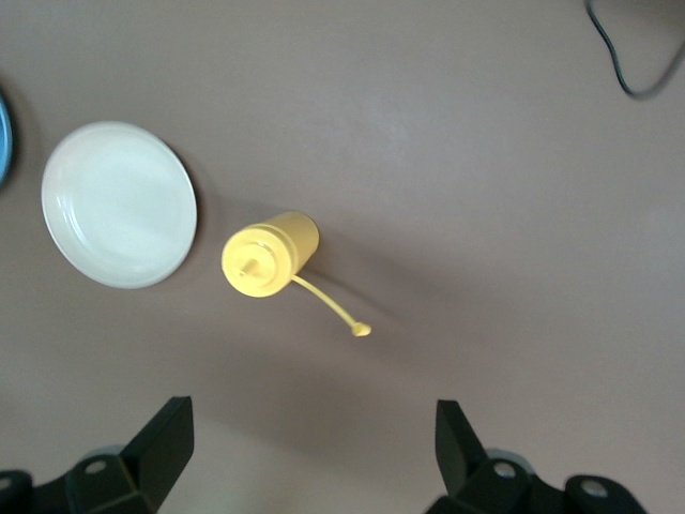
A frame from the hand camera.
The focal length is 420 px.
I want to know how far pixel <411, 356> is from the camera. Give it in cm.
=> It's 53.5 cm away.
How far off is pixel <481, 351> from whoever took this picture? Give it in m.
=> The camera is 0.527 m from pixel <481, 351>.
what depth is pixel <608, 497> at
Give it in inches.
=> Approximately 3.6 in.
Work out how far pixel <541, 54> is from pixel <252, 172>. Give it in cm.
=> About 35.8 cm apart.
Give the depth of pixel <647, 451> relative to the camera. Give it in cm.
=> 53.5 cm from the camera.
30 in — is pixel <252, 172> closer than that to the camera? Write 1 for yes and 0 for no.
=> 1
